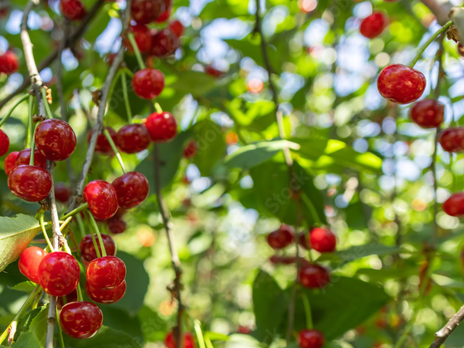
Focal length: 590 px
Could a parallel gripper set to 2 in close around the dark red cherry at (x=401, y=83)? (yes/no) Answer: Yes
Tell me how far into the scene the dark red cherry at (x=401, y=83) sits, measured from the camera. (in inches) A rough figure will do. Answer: 9
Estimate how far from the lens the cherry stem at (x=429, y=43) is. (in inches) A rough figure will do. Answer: 9
